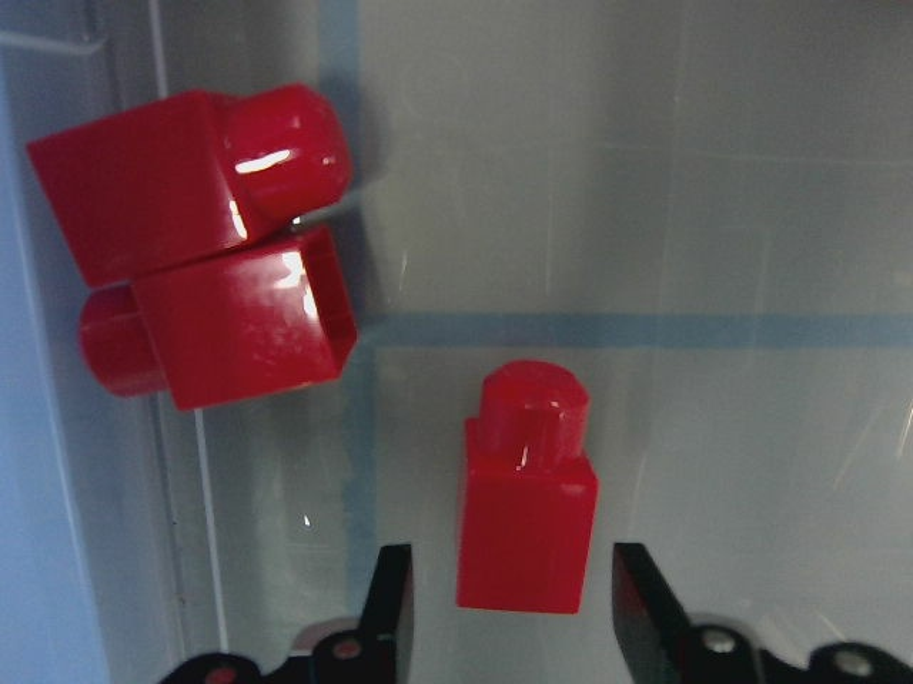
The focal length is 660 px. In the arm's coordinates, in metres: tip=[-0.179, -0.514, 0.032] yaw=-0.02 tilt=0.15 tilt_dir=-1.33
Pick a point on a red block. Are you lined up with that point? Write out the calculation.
Red block: at (525, 492)
Where the gripper would land: (511, 581)
Offset right in the picture ≈ 0.002 m
Offset up in the picture ≈ 0.028 m
Picture right, in the arm's axes = (cos(yaw), sin(yaw)) = (cos(-0.02), sin(-0.02)) = (1.000, -0.020)
Picture up, in the arm's axes = (-sin(yaw), cos(yaw)) = (0.020, 1.000)
Move = offset right * picture right + offset up * picture up = 0.002 * (1.000, -0.020) + 0.028 * (0.020, 1.000) = (0.003, 0.028) m
Target = tip + move = (-0.179, -0.514) + (0.003, 0.028) = (-0.176, -0.486) m
Distance to move = sqrt(0.003^2 + 0.028^2) = 0.028 m
Lined up (within 0.02 m)? 0.028 >= 0.02, so no
